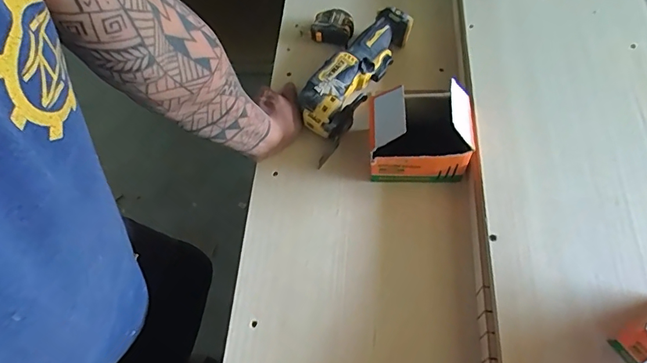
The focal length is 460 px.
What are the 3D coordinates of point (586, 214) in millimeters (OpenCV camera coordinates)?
(316, 39, 548)

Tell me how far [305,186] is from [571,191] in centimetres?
34.1

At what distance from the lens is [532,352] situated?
0.484m

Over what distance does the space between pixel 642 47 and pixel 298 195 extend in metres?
0.551

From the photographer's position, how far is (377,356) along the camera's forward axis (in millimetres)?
548

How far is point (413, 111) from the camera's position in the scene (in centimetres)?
60.5

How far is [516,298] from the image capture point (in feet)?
1.691

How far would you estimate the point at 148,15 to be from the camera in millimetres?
350

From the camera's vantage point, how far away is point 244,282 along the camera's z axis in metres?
0.586

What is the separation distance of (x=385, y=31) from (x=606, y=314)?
48.9 cm

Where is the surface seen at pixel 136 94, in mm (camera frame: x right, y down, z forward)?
(-168, -79, 412)

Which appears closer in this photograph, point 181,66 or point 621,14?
point 181,66

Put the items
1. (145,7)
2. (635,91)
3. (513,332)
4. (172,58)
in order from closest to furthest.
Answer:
(145,7) < (172,58) < (513,332) < (635,91)

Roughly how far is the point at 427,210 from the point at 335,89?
21.7 cm

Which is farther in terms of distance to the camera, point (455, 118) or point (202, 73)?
point (455, 118)

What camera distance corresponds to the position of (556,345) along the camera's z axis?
19.12 inches

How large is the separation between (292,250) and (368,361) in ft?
0.553

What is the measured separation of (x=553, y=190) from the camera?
0.561 metres

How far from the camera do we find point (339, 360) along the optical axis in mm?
544

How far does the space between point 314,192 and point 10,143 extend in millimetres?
427

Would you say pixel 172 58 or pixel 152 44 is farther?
pixel 172 58

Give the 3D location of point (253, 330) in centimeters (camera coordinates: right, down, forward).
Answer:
(-8.5, 18.1, 55.4)

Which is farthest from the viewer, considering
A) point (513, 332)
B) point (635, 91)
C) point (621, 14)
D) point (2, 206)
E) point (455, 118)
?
point (621, 14)
